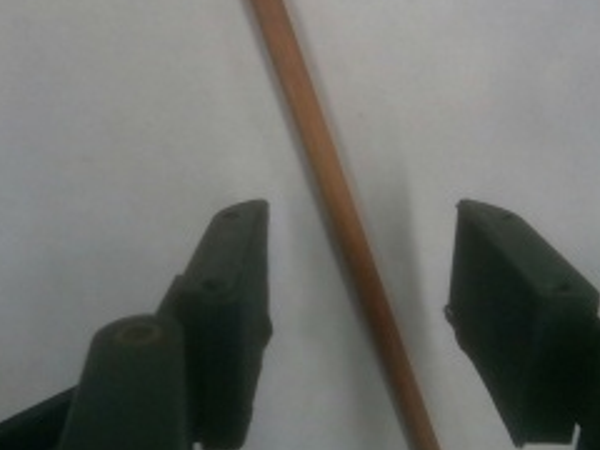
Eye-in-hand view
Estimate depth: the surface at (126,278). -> 127 millimeters
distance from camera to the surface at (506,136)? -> 127 millimeters
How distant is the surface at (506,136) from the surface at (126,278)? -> 95 millimeters
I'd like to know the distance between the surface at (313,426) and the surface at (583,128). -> 96 millimeters
